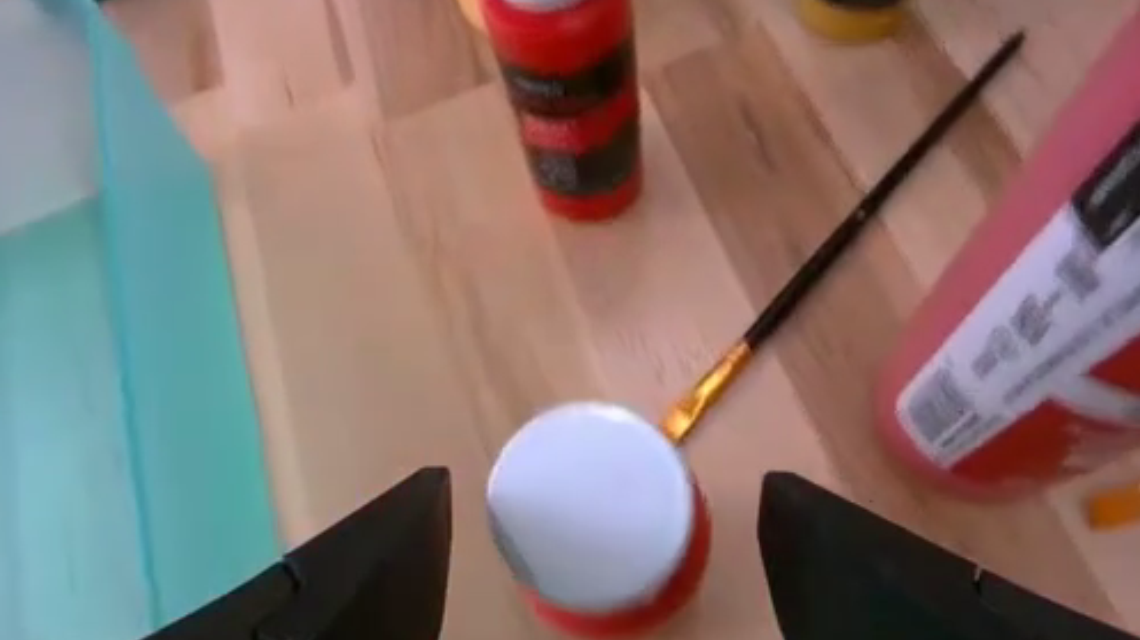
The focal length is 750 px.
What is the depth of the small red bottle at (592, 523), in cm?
9.4
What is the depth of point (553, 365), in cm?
20.9
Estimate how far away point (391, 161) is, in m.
0.244
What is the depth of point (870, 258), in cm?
20.5
